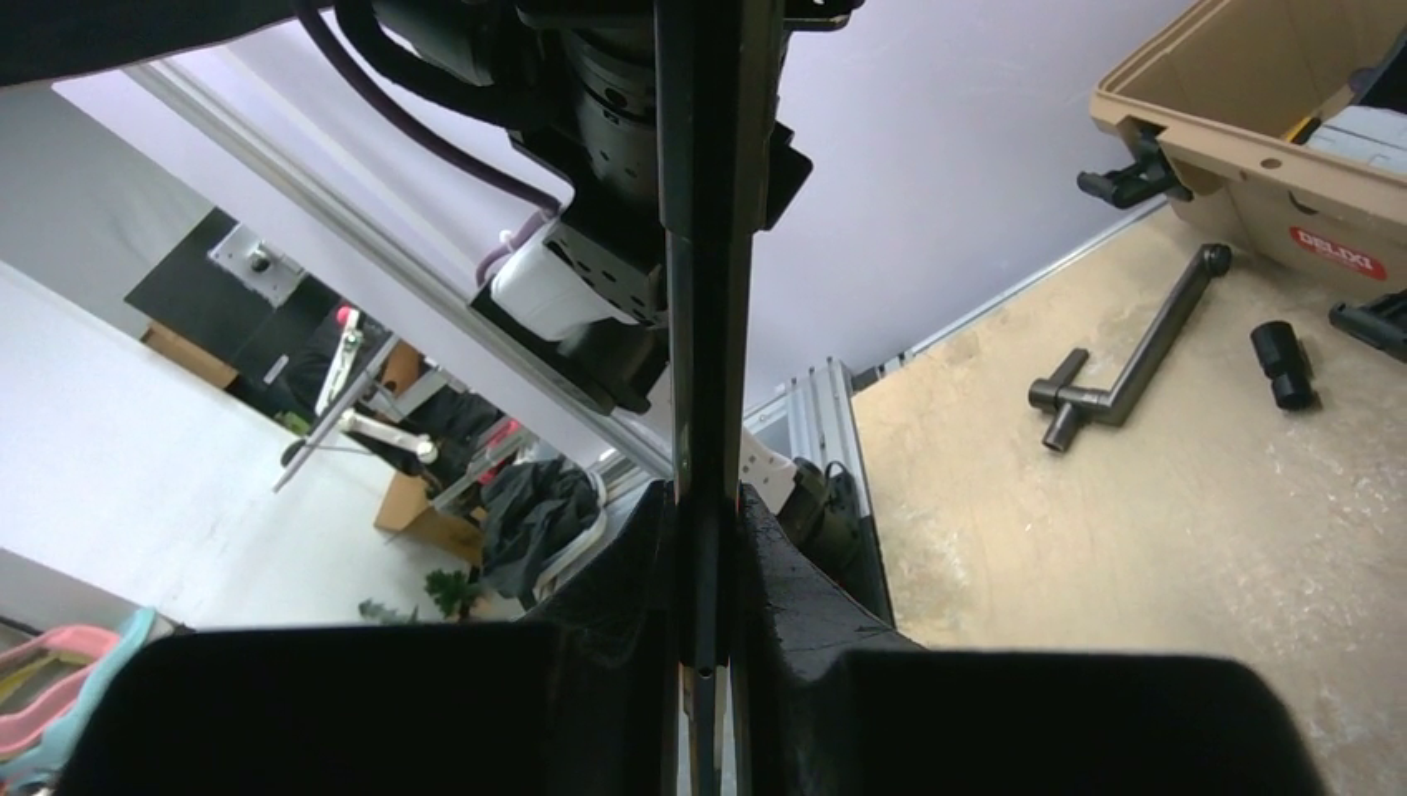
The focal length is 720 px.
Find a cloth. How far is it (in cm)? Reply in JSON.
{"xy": [540, 496], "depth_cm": 108.4}
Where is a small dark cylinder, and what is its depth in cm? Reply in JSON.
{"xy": [1273, 339], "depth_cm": 54.8}
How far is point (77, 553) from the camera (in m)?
2.079
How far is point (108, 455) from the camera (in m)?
2.261
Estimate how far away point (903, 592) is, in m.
0.678
